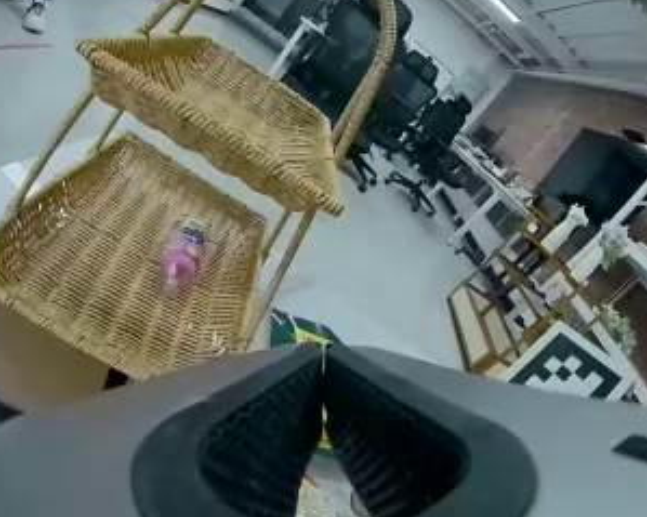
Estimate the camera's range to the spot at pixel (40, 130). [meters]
Around 0.81 m.
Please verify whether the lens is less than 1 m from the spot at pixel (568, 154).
nope
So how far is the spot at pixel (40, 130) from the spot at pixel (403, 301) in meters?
Best guess: 1.69 m.
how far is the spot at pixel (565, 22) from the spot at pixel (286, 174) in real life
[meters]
I get 4.72 m.
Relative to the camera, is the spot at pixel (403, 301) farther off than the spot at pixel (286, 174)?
yep
